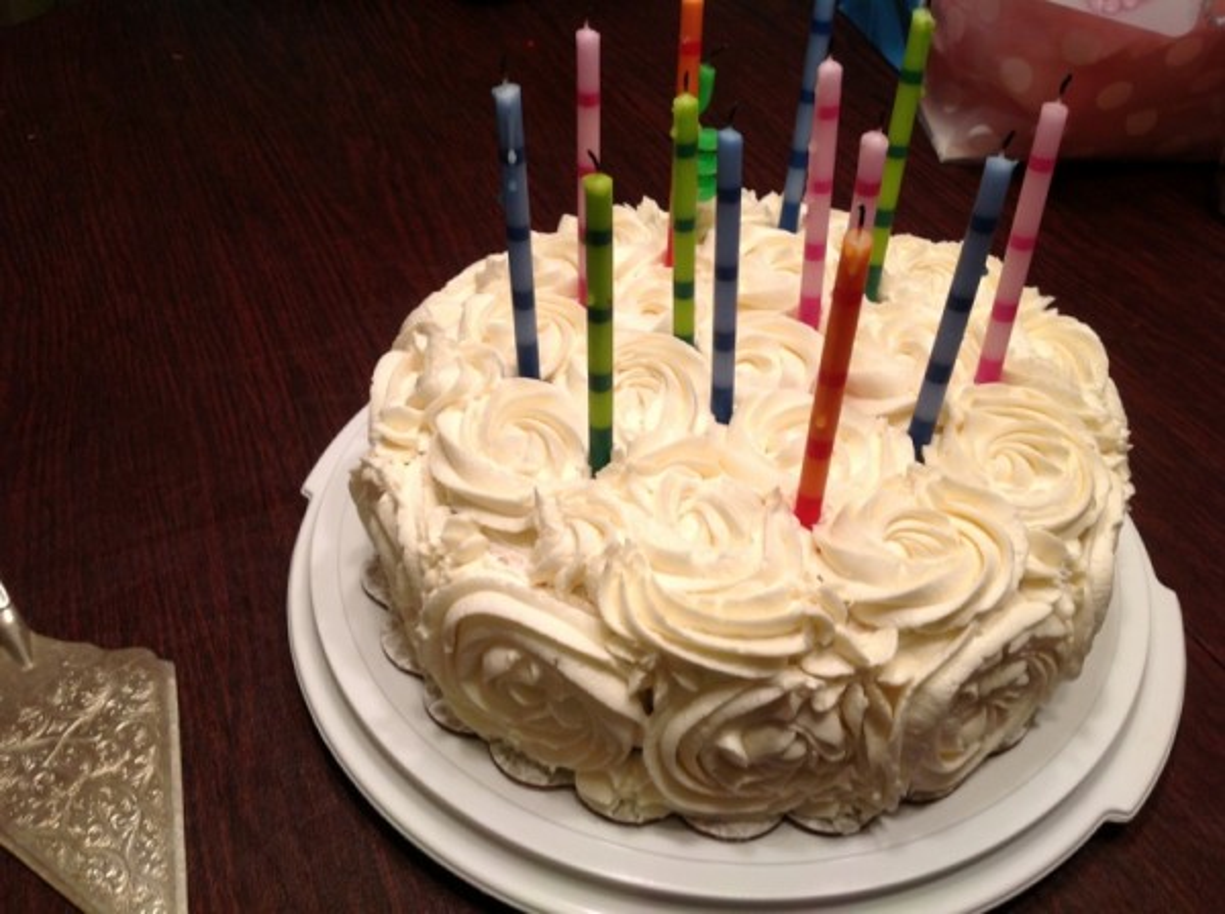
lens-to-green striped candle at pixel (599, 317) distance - 0.484 m
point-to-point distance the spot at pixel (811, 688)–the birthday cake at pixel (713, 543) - 0.051 m
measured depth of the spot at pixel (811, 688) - 0.467 m
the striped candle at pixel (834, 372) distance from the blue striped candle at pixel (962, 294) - 0.046 m
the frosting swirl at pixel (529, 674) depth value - 0.486 m
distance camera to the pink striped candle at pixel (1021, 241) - 0.503 m
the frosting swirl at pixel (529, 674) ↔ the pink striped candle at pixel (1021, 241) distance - 0.188 m
